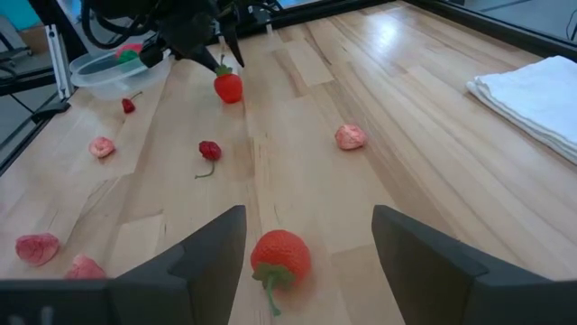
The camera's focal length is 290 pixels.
(1) Is the gripper going to be short of the red toy strawberry located at 227,81 even after moving 80 centimeters in the direction it points?
Solution: nope
(2) Say whether the arm needs to shift left or right to align with the red toy strawberry located at 227,81.
Solution: Horizontally, the red toy strawberry located at 227,81 is offset from the gripper to the left.
(3) Do I correct left or right to get aligned with the red fruit located at 37,246?
Solution: In the photo, the red fruit located at 37,246 is found to the left of the gripper.
(4) How much further along its pointing direction must the tool tip go to reach the level of the red fruit located at 37,246?
Solution: The approach depth from the fingertips to the red fruit located at 37,246 is about 11.6 centimeters.
